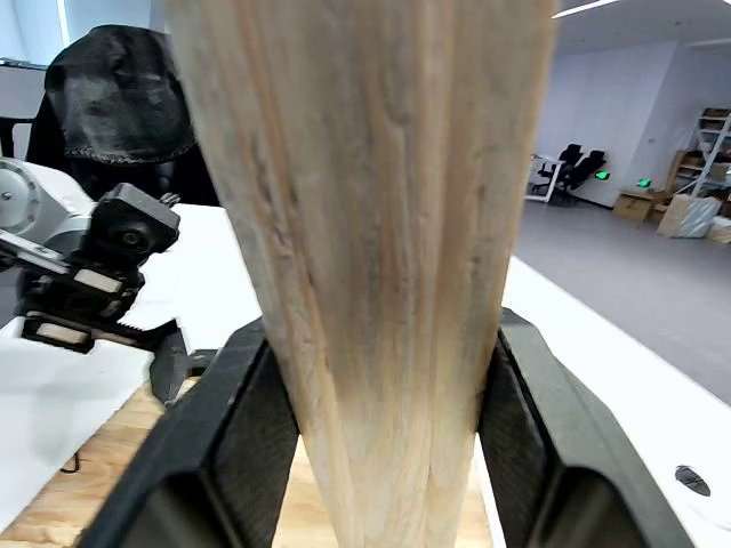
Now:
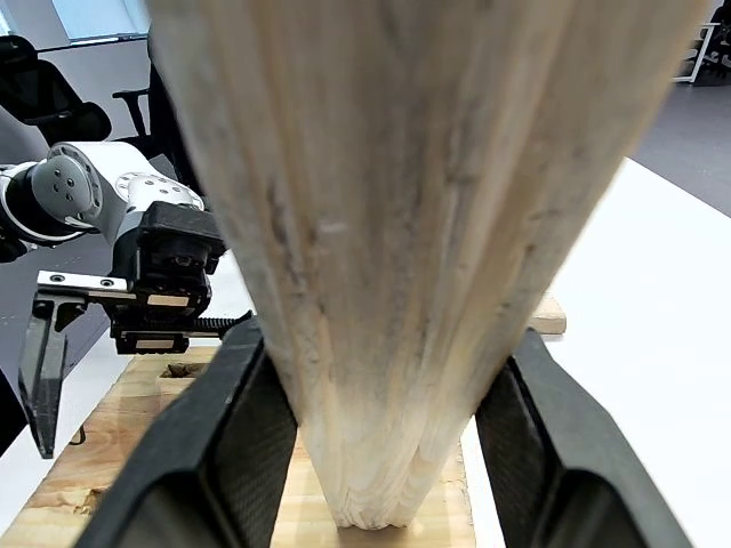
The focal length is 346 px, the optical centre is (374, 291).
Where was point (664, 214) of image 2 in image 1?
[540, 300]
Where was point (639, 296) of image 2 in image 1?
hidden
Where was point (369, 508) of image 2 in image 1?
out of view
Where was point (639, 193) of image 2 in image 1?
[520, 282]
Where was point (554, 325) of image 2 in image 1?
hidden
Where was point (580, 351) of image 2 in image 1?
hidden
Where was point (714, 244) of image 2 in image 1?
[579, 325]
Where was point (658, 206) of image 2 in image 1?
[535, 293]
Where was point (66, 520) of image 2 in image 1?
out of view
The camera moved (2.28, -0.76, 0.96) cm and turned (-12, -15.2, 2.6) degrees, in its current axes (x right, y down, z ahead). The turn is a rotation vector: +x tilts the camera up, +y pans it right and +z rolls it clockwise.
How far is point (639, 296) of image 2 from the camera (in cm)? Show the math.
Match in image 1: hidden, so can't triangulate
Depth ~ 30.4 cm
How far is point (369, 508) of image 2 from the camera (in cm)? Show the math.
Match in image 1: out of view, so can't triangulate
Depth ~ 13.3 cm
